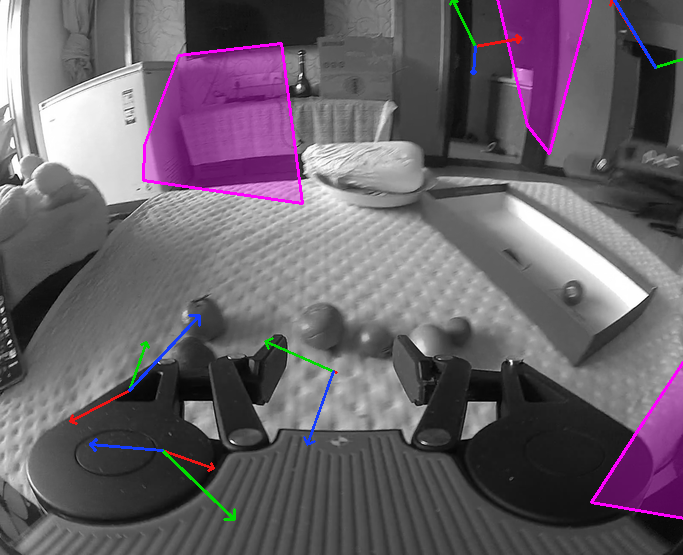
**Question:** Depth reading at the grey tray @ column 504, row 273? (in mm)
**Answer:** approx. 300 millimeters

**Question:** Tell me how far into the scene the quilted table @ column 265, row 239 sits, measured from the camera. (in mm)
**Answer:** approx. 401 millimeters

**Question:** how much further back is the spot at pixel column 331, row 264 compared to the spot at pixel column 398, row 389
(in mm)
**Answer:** approx. 136 millimeters

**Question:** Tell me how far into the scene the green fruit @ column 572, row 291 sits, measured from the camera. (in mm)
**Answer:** approx. 269 millimeters

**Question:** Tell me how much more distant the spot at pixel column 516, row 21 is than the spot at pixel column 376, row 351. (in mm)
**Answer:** approx. 2174 millimeters

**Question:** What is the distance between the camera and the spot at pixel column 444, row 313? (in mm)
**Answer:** approx. 289 millimeters

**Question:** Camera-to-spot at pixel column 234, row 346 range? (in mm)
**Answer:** approx. 254 millimeters

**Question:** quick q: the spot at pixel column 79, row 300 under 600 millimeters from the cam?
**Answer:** yes

